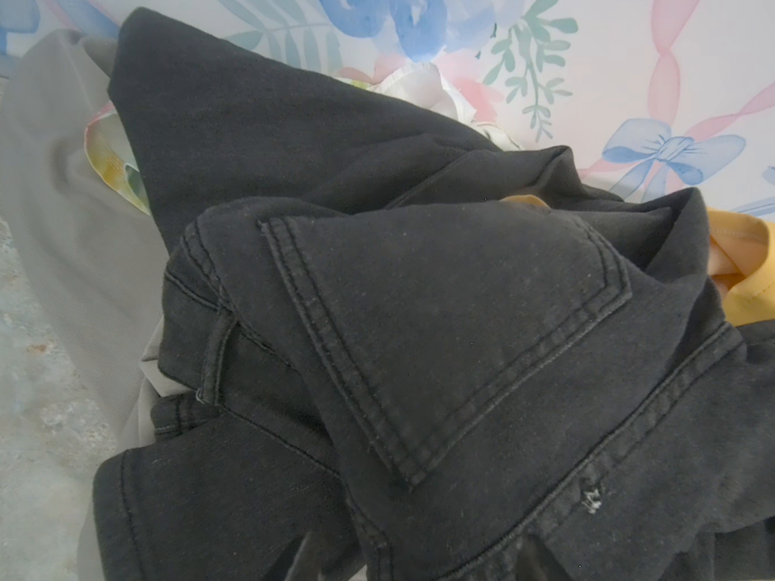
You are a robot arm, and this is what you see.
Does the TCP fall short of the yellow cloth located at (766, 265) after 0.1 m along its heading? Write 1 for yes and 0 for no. 1
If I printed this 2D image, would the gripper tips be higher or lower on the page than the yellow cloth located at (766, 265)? lower
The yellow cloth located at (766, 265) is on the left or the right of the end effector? right
